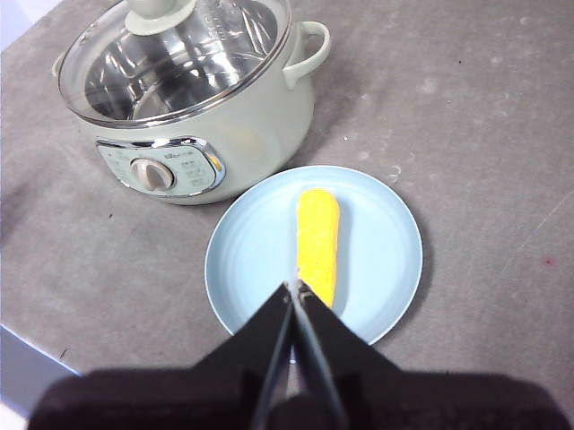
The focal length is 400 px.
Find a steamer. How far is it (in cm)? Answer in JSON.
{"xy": [268, 117], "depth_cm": 37.9}
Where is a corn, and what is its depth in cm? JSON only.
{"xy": [317, 234], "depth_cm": 36.2}
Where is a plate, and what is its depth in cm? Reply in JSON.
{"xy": [385, 241], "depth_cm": 38.0}
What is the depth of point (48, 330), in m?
0.41
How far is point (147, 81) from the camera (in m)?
0.49
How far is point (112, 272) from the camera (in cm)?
42.9
